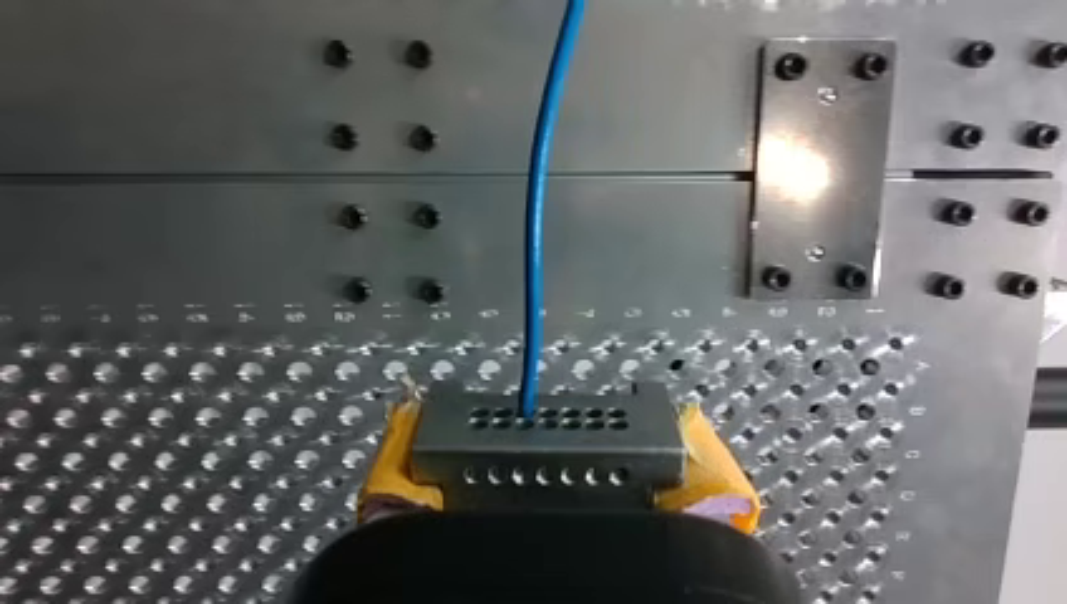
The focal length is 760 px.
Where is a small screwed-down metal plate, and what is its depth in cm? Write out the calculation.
Location: (824, 76)
Endpoints: (812, 299), (830, 40)
Size in pixels = sqrt((830 - 812)^2 + (299 - 40)^2) = 260 px
True size ≈ 9.9 cm
Depth = focal length * true size / size in pixels = 760 * 9.9 / 260 = 28.9 cm
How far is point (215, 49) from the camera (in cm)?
28.7
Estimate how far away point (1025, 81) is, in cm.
29.3
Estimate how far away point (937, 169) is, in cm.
30.3
